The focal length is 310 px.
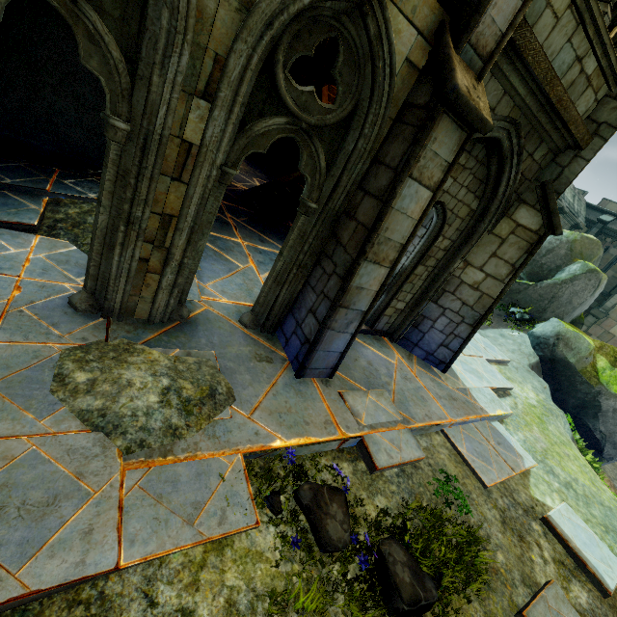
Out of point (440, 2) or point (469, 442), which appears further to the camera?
point (469, 442)

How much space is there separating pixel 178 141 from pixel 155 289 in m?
1.78

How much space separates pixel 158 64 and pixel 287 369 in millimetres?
3739

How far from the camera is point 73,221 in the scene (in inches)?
194

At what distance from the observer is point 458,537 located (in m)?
3.67

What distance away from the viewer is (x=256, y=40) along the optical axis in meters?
2.76

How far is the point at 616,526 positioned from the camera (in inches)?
233

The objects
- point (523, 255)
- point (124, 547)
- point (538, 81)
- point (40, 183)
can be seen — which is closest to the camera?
point (124, 547)

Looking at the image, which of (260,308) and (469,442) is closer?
(260,308)

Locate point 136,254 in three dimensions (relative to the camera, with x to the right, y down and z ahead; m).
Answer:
(-1.91, -0.60, 3.42)

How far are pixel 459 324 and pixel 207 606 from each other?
20.6 feet

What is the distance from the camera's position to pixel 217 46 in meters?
2.69

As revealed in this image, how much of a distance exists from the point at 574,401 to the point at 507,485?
27.8 feet

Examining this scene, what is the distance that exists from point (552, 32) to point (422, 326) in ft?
16.3

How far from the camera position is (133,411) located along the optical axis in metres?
2.96

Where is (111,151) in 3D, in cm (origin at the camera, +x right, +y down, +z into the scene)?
(-189, -150, 295)

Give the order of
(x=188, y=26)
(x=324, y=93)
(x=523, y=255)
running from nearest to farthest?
(x=188, y=26)
(x=523, y=255)
(x=324, y=93)

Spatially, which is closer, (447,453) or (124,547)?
(124,547)

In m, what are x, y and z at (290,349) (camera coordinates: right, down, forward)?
(-0.28, 0.65, 4.86)

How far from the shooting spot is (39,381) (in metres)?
2.88

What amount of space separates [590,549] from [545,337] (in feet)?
29.3

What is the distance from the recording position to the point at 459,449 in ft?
17.5

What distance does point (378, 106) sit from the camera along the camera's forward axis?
3.55 meters
